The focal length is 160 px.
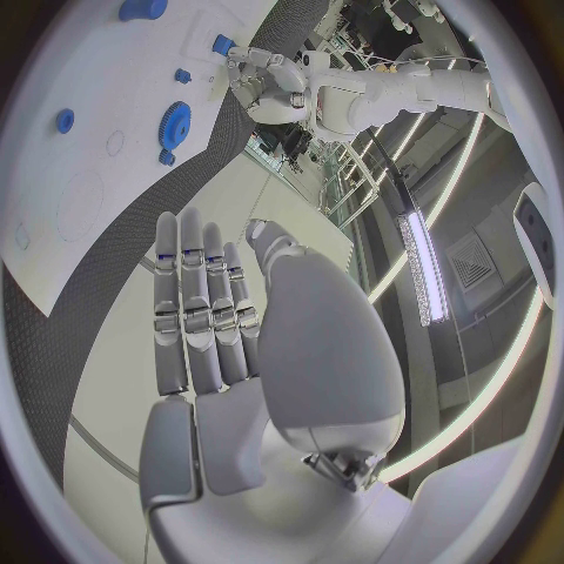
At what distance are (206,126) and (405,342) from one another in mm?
2476

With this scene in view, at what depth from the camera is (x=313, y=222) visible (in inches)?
54.55

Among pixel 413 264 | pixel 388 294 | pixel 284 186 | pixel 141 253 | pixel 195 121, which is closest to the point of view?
pixel 195 121

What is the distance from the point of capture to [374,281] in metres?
2.266

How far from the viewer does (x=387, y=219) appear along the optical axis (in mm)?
2266

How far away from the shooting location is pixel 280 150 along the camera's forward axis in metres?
1.704

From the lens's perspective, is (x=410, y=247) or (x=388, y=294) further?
(x=388, y=294)

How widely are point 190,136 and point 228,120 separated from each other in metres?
0.156

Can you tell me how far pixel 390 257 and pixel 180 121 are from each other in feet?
8.922

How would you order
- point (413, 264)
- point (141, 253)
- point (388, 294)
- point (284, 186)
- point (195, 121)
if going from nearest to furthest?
1. point (195, 121)
2. point (141, 253)
3. point (413, 264)
4. point (284, 186)
5. point (388, 294)

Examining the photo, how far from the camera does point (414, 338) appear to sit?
1.524 meters

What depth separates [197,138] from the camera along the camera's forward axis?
0.784 ft

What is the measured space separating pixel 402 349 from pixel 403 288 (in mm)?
687

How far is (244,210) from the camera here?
1.271 m

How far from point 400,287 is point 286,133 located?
2.234 meters

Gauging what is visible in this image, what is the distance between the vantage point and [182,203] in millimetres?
356

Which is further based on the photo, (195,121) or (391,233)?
(391,233)

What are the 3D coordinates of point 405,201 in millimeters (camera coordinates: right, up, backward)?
(560, 279, -517)

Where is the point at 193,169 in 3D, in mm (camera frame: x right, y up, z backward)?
(-193, 210, -308)

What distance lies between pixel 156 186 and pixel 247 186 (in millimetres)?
1122

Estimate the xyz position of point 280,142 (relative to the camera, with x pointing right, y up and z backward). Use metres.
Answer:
(0.048, 1.283, -1.566)

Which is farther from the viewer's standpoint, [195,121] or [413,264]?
[413,264]

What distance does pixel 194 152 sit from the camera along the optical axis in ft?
0.852
